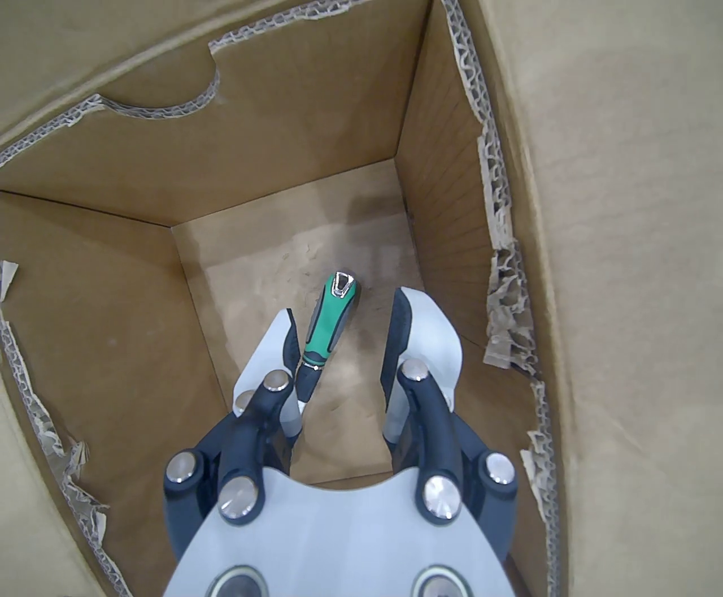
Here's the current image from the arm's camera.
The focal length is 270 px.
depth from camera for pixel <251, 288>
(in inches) Approximately 10.2 in
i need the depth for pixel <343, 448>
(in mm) Approximately 270 mm
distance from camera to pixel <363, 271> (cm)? Approximately 24.9 cm
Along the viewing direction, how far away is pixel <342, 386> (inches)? Approximately 10.4 in
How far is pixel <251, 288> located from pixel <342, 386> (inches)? Approximately 5.0 in
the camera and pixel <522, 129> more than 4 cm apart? Yep
